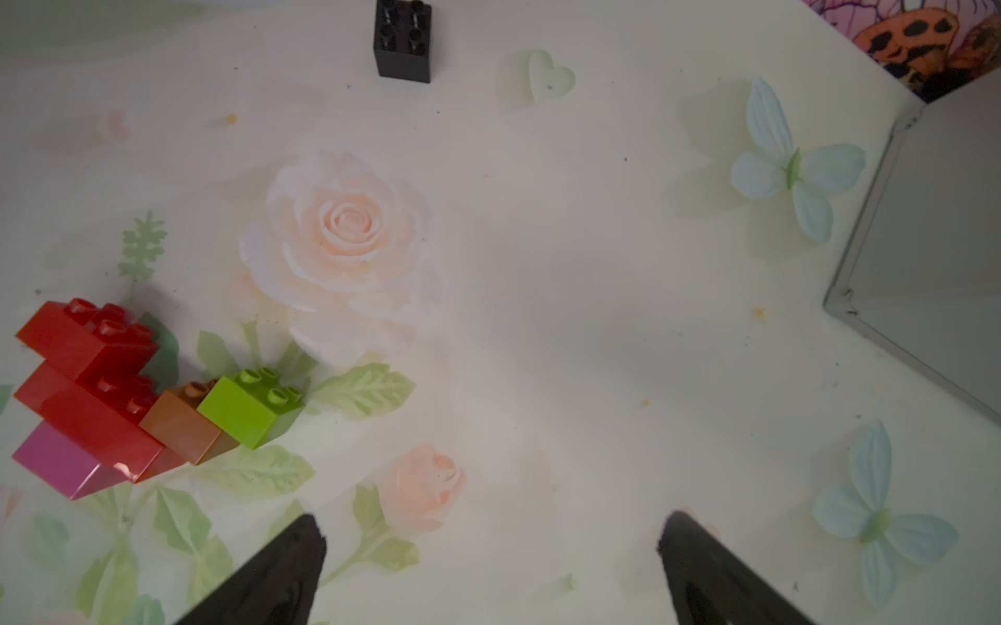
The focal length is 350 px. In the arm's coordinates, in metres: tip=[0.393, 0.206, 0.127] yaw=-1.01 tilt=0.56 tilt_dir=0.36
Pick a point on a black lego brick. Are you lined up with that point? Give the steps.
Black lego brick: pixel (402, 42)
Going straight down, the gripper lands at: (468, 432)
Offset right in the picture ≈ -0.044 m
Offset up in the picture ≈ 0.212 m
Picture right, in the arm's axes = (cos(yaw), sin(yaw)) = (cos(-1.01), sin(-1.01)) = (0.532, -0.847)
Picture up, in the arm's axes = (-sin(yaw), cos(yaw)) = (0.847, 0.532)
Move = offset right × picture right + offset up × picture up = -0.044 × (0.532, -0.847) + 0.212 × (0.847, 0.532) = (0.156, 0.150) m
New position = tip + move = (0.393, 0.206) + (0.156, 0.150) = (0.549, 0.356) m
Distance to move = √(0.156² + 0.150²) = 0.216 m
Lined up (within 0.02 m)? 0.216 ≥ 0.02, so no
